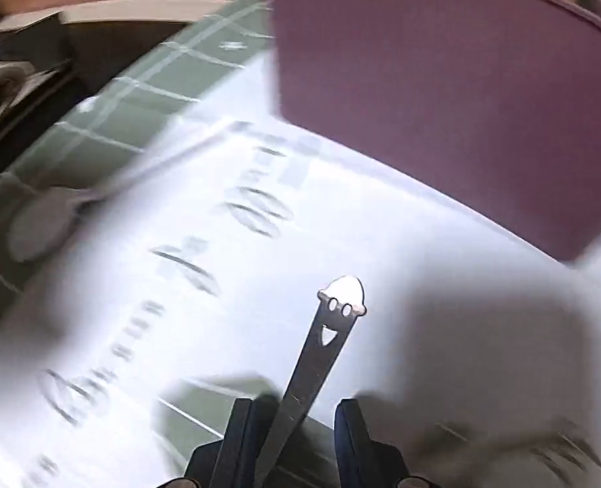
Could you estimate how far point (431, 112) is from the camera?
155mm

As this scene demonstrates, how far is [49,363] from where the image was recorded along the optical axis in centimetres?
13.2

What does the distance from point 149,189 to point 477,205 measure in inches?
5.99

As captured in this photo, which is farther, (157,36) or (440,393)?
(157,36)

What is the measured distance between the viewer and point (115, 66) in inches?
10.22

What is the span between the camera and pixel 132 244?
166 millimetres

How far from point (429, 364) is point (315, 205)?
0.271 ft

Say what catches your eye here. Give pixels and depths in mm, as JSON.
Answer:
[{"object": "purple box", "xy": [463, 106], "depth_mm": 144}, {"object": "mat", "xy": [529, 323], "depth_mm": 143}, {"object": "metal spoon", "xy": [323, 346], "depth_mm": 138}]

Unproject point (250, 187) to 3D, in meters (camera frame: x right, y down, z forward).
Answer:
(-0.022, -0.026, 0.183)

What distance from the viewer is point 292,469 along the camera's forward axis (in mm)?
113

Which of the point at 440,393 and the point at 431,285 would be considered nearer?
the point at 440,393

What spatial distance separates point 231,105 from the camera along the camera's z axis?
8.72 inches

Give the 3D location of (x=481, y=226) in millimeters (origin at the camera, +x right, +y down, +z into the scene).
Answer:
(82, -10, 172)

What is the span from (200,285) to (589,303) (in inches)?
6.70

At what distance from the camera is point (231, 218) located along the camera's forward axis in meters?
0.17

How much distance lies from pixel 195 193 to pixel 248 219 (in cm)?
3.1

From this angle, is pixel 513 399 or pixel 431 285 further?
pixel 431 285

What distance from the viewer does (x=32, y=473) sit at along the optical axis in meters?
0.10
